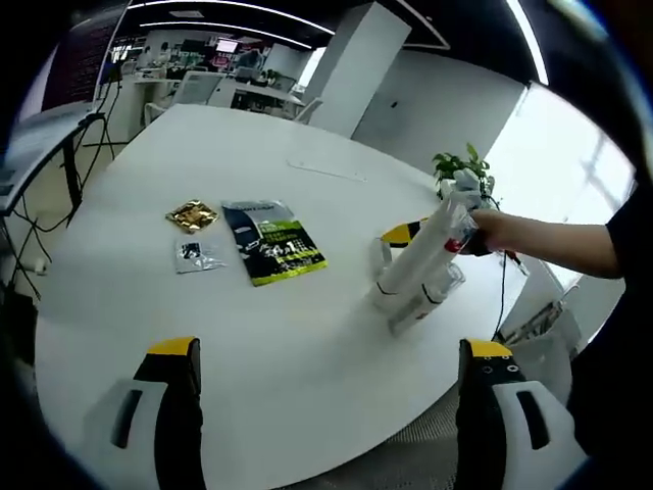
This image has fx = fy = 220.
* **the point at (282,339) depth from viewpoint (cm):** 20.6
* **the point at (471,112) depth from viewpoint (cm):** 198.9
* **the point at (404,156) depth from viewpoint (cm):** 297.1
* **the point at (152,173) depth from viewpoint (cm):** 28.9
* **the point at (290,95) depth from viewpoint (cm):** 238.7
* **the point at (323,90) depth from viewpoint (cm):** 232.0
